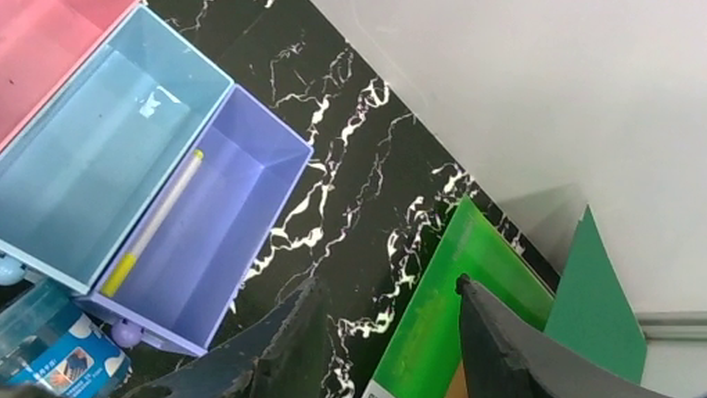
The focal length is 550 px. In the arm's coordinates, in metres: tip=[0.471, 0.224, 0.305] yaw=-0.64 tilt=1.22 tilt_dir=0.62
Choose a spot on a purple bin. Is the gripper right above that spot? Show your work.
Purple bin: pixel (183, 283)
Going straight down, the gripper lands at: (155, 321)
Gap right in the image ≈ 0.037 m
Gap up in the image ≈ 0.031 m
Image right, in the arm's axes = (cos(yaw), sin(yaw)) = (cos(-0.64), sin(-0.64)) = (0.802, -0.597)
Image up, in the arm's axes = (-sin(yaw), cos(yaw)) = (0.597, 0.802)
Move = gap right × image right + gap up × image up = 0.037 × (0.802, -0.597) + 0.031 × (0.597, 0.802) = (0.048, 0.003) m
New position = tip + move = (0.471, 0.224) + (0.048, 0.003) = (0.519, 0.227) m
Length of the move = √(0.048² + 0.003²) = 0.048 m
Lined up (within 0.02 m)? 0.048 ≥ 0.02, so no
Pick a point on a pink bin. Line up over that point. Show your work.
Pink bin: pixel (35, 2)
Going straight down, the gripper lands at: (155, 321)
Gap right in the image ≈ -0.080 m
Gap up in the image ≈ 0.210 m
Image right, in the arm's axes = (cos(yaw), sin(yaw)) = (cos(-0.64), sin(-0.64)) = (0.802, -0.597)
Image up, in the arm's axes = (-sin(yaw), cos(yaw)) = (0.597, 0.802)
Move = gap right × image right + gap up × image up = -0.080 × (0.802, -0.597) + 0.210 × (0.597, 0.802) = (0.061, 0.216) m
New position = tip + move = (0.471, 0.224) + (0.061, 0.216) = (0.532, 0.440) m
Length of the move = √(0.061² + 0.216²) = 0.224 m
Already lined up (within 0.02 m)? 0.224 ≥ 0.02, so no
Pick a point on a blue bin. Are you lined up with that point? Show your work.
Blue bin: pixel (63, 196)
Going straight down, the gripper lands at: (155, 321)
Gap right in the image ≈ -0.047 m
Gap up in the image ≈ 0.082 m
Image right, in the arm's axes = (cos(yaw), sin(yaw)) = (cos(-0.64), sin(-0.64)) = (0.802, -0.597)
Image up, in the arm's axes = (-sin(yaw), cos(yaw)) = (0.597, 0.802)
Move = gap right × image right + gap up × image up = -0.047 × (0.802, -0.597) + 0.082 × (0.597, 0.802) = (0.011, 0.094) m
New position = tip + move = (0.471, 0.224) + (0.011, 0.094) = (0.482, 0.318) m
Length of the move = √(0.011² + 0.094²) = 0.095 m
Lined up (within 0.02 m)? 0.095 ≥ 0.02, so no
